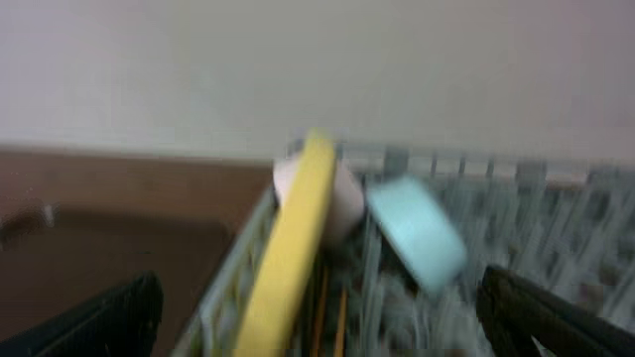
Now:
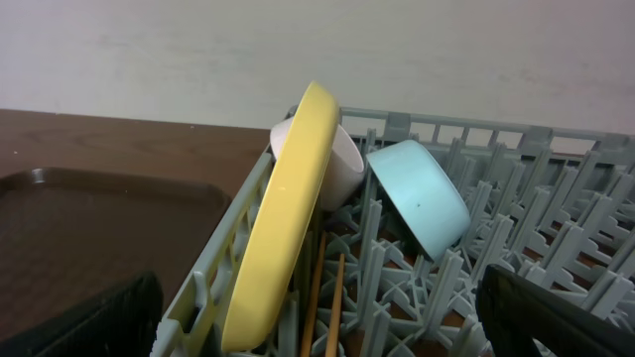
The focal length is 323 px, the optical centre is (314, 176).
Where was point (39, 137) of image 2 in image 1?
[49, 174]
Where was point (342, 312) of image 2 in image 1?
[345, 349]
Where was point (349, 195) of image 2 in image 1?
[351, 231]
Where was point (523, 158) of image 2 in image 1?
[519, 190]
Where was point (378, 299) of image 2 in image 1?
[380, 335]
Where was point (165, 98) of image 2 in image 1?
[171, 135]
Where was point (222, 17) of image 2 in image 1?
[227, 60]
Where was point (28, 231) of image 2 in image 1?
[36, 270]
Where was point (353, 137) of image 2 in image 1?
[354, 173]
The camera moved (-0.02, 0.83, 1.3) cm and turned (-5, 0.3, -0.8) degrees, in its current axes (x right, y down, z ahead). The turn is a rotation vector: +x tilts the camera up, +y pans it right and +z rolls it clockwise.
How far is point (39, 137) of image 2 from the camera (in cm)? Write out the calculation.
Match in image 1: (49, 174)
Lens distortion: small
Corrected for the turn = (49, 174) rotated by (5, -0.3, 0.8) degrees = (45, 142)
Shift in x = 45 - 39 = 6 px, too small to triangulate
Depth by eye ~ 54.5 cm
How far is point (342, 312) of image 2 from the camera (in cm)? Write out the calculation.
Match in image 1: (345, 349)
Lens distortion: small
Corrected for the turn = (345, 349) rotated by (5, -0.3, 0.8) degrees = (340, 315)
Shift in y = 315 - 312 = 3 px, too small to triangulate
Depth by eye ~ 26.6 cm
